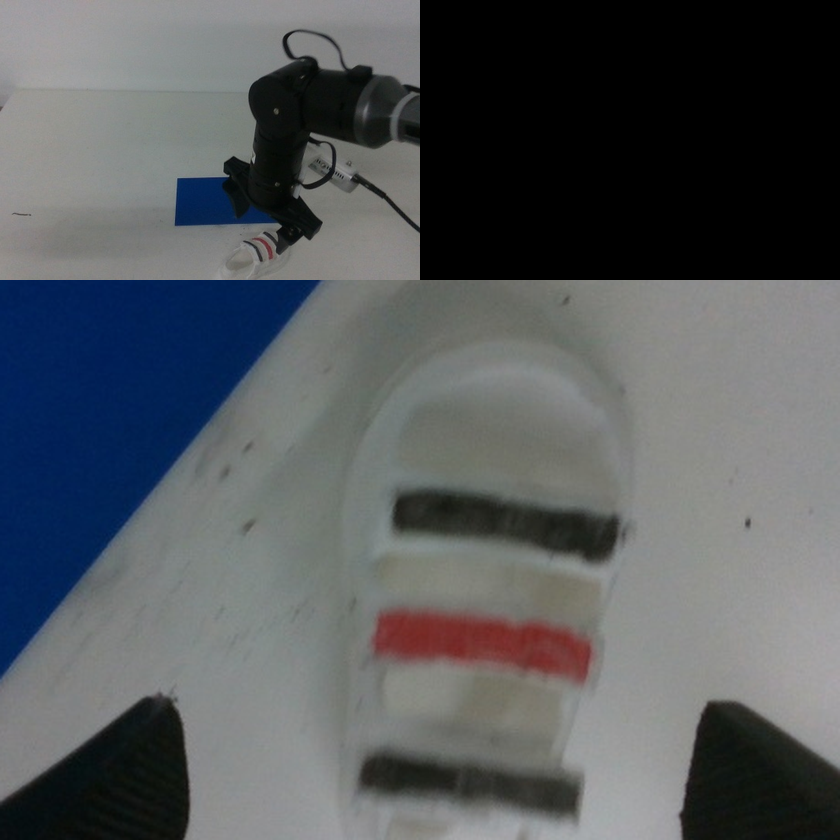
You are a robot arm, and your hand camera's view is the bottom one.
Say how far the tool tip is from the shoe at pixel (483, 617). Reply in plain English. The separation between the fingertips and the shoe at pixel (483, 617) measures 0.036 m.
